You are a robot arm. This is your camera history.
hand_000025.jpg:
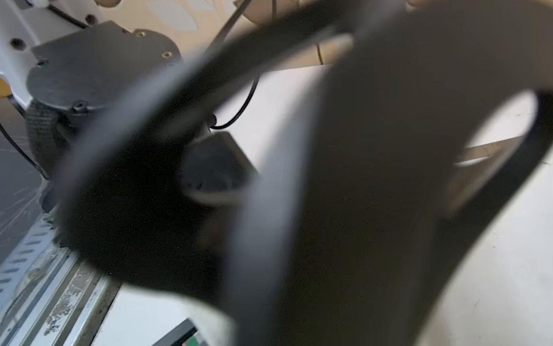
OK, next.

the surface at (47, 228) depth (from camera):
42 centimeters
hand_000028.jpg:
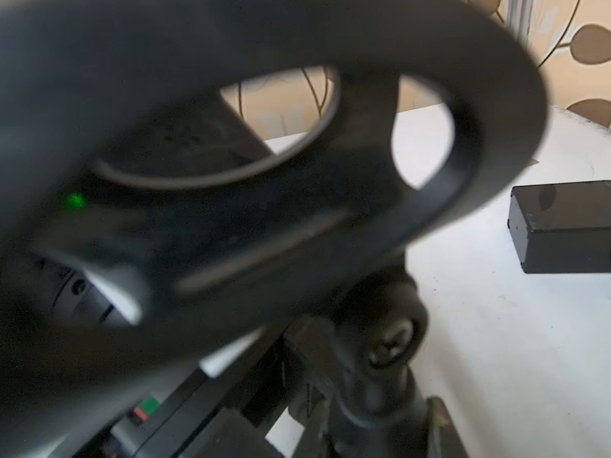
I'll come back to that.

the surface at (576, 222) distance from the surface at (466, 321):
12 centimeters
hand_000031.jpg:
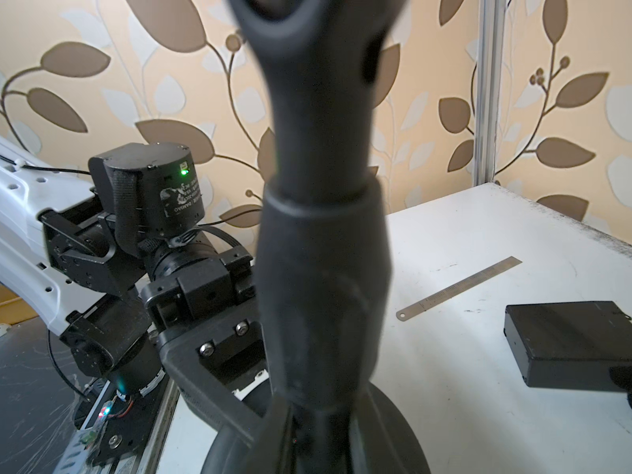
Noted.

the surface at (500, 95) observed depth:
58 centimeters
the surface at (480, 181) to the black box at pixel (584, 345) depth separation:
41 centimeters
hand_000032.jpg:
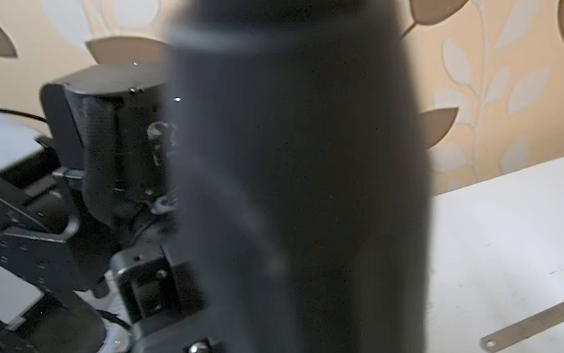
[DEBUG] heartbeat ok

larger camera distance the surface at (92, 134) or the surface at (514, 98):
the surface at (514, 98)
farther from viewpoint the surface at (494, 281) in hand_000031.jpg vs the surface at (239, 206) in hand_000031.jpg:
the surface at (239, 206) in hand_000031.jpg
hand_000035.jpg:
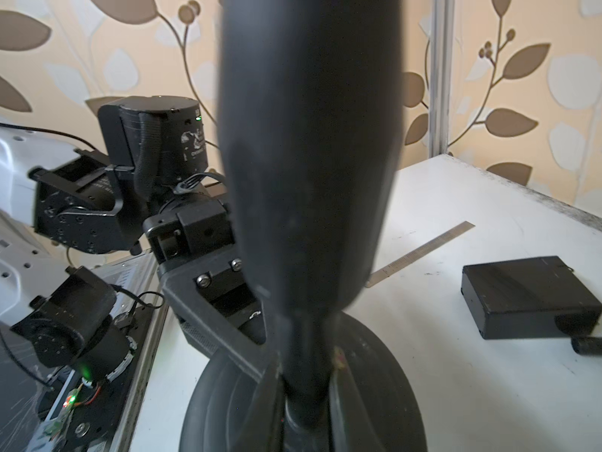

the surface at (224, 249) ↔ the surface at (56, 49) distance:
57 centimeters
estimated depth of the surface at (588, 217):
38 centimeters
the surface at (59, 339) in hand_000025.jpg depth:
31 centimeters
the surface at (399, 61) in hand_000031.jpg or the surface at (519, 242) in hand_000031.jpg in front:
the surface at (519, 242) in hand_000031.jpg
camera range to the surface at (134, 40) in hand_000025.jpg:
18 centimeters
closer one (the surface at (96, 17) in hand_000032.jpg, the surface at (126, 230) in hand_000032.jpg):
the surface at (126, 230) in hand_000032.jpg
